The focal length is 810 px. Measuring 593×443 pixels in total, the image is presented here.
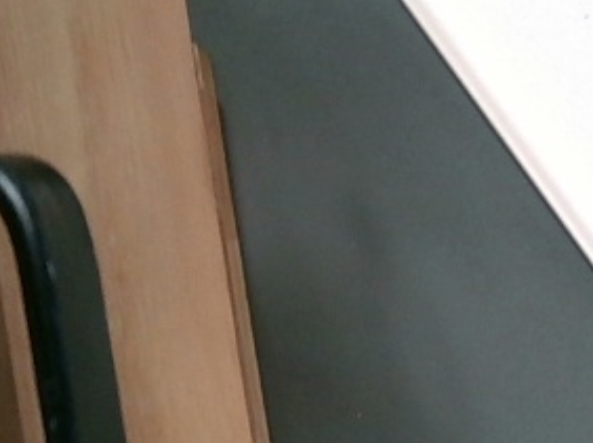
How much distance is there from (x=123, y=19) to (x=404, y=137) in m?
0.185

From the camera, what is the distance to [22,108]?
20.1cm

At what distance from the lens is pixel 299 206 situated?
0.423 m

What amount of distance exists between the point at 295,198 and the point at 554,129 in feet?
0.447

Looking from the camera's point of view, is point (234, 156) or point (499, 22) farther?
point (234, 156)

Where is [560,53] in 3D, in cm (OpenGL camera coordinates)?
(11.9, 7.6, -35.8)

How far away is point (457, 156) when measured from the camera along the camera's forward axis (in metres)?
0.384

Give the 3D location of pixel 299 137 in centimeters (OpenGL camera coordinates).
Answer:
(0.2, 4.3, -42.0)

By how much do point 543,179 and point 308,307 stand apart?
139mm

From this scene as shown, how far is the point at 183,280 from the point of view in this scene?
0.246 metres

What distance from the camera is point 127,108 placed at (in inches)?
9.34

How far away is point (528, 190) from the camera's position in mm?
370

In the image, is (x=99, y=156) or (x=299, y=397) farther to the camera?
(x=299, y=397)

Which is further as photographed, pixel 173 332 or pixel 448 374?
pixel 448 374

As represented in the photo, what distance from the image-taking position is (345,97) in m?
0.407

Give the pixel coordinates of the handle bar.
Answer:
(78,406)

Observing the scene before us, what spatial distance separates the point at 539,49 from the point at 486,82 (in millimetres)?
28

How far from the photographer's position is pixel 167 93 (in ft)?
0.839
